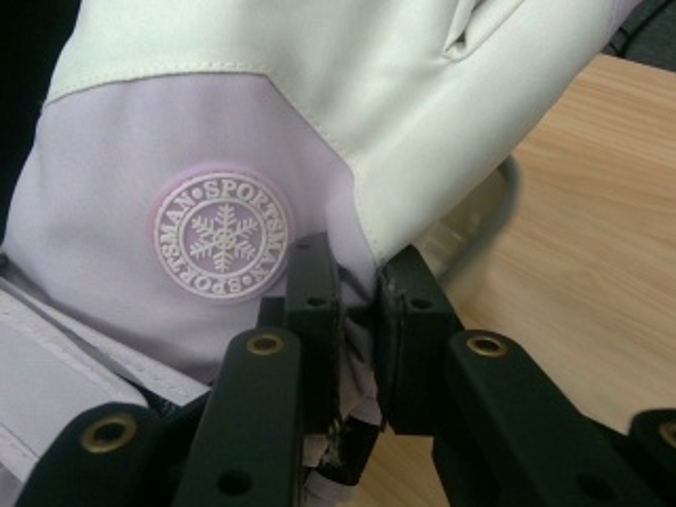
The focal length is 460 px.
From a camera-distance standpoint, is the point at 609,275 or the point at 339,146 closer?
the point at 339,146

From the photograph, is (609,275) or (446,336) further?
(609,275)

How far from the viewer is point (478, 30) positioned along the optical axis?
8.3cm

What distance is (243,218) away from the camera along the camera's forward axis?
0.279 ft

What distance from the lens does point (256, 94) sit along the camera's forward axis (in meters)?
0.08

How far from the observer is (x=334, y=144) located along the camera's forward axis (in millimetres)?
87

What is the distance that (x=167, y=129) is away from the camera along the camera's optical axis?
0.08m

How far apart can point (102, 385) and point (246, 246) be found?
35mm

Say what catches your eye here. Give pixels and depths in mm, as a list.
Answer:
- glove (205, 159): 82 mm
- round snowflake badge (220, 233): 85 mm

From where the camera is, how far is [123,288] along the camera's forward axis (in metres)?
0.09

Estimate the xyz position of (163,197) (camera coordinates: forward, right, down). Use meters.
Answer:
(0.082, -0.032, -0.010)

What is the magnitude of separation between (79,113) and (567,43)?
0.09m

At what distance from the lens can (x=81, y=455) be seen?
0.05 m

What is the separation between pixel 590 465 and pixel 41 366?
3.30 inches

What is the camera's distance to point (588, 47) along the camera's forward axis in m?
0.09

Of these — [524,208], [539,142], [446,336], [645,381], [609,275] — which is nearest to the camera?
[446,336]

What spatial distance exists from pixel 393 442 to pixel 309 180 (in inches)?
8.07

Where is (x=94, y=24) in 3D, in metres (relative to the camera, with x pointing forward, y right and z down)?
(0.082, -0.046, -0.043)
